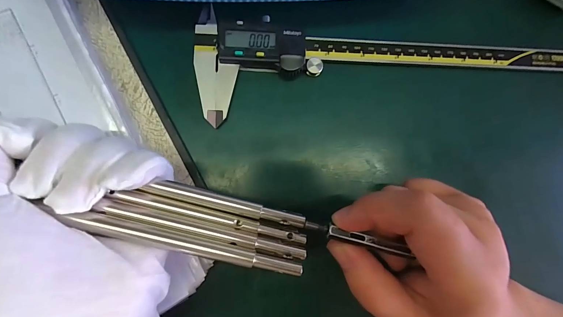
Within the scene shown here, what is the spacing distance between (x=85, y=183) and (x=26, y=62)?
107mm

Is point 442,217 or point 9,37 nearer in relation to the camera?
point 442,217

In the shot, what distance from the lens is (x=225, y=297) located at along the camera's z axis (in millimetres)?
252

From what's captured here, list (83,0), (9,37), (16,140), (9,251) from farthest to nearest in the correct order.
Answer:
(83,0) → (9,37) → (16,140) → (9,251)

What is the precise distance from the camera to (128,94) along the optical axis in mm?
195

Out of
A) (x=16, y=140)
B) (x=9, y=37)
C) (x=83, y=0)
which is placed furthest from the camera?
(x=83, y=0)

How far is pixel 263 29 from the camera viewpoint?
7.65 inches

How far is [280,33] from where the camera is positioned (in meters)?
0.19

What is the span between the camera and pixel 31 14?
175 millimetres

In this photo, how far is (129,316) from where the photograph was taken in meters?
0.12

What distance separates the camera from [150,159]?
13.8 centimetres

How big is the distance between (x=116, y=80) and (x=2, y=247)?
0.13 metres

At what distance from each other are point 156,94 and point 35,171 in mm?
91

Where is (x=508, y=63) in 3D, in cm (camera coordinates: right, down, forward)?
(16.9, -7.1, 20.9)

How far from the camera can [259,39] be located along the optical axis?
0.639 ft

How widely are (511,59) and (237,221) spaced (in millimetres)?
229

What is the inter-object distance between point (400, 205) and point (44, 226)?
0.458 ft

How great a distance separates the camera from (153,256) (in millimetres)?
131

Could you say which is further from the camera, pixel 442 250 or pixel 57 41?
pixel 57 41

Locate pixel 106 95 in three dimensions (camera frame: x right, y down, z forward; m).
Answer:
(-0.105, -0.038, 0.178)

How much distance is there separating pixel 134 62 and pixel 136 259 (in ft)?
0.44

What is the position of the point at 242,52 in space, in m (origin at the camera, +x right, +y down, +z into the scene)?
(-0.026, -0.070, 0.191)

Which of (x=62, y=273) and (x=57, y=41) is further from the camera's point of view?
(x=57, y=41)
